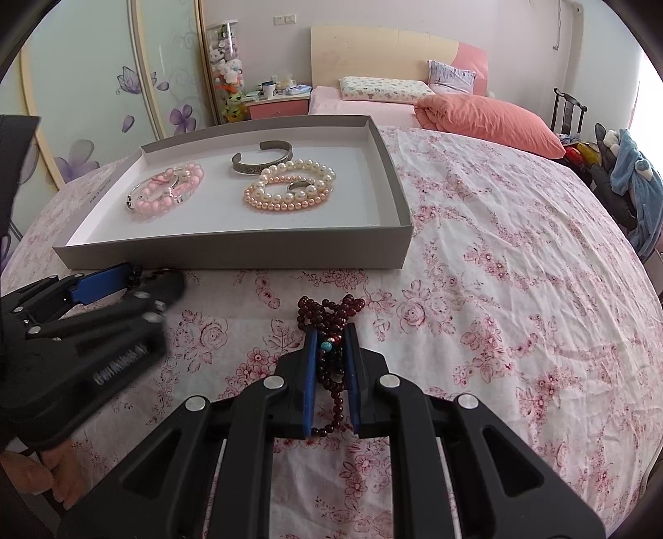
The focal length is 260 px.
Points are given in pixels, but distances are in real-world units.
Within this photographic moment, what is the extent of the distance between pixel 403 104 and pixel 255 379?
5.669 ft

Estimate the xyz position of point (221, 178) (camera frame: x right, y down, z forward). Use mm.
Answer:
(-111, -92, 232)

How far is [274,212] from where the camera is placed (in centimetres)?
19.1

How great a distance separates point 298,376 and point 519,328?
135 millimetres

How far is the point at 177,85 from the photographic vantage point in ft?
3.815

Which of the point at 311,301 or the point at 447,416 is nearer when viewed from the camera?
the point at 447,416

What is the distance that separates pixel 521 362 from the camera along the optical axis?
110 millimetres

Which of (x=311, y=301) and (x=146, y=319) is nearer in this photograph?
(x=146, y=319)

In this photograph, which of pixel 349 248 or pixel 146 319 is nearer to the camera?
pixel 146 319

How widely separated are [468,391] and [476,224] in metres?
0.136

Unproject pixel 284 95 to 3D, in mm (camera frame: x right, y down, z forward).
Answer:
(-337, -1252, 1523)

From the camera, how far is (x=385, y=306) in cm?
13.9

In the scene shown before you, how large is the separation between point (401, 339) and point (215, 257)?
4.59 inches

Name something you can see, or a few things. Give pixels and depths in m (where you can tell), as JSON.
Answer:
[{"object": "shallow grey tray", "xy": [232, 248], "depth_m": 0.138}, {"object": "wardrobe", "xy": [83, 83]}, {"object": "dark red bead strand", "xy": [331, 314]}, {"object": "bedspread", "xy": [497, 270], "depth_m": 0.154}, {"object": "metal cuff", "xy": [260, 159]}, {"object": "orange quilt", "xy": [489, 120], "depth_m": 0.783}]

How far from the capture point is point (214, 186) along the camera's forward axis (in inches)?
8.75

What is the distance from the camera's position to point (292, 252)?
0.463ft

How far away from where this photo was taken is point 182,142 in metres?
0.270

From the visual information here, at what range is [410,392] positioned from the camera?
70 millimetres
